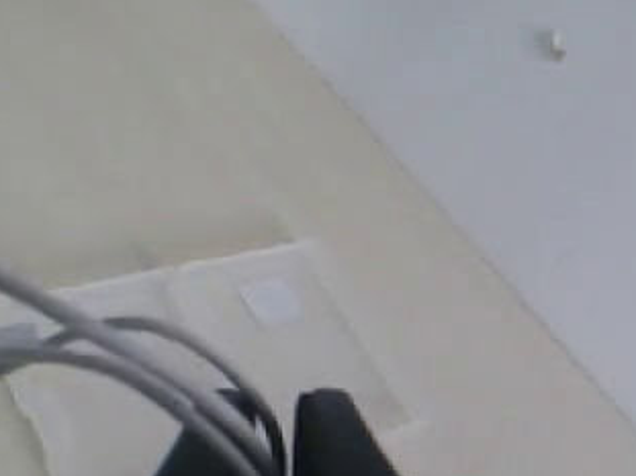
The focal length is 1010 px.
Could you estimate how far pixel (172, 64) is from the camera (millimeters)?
About 584 millimeters
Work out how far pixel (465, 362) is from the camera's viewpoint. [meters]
About 0.545 meters
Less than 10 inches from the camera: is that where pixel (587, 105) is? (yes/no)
No
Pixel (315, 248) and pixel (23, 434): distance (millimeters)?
About 205 millimeters
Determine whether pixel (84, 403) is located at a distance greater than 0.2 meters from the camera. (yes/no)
Yes
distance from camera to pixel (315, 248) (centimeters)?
About 54.1 centimeters
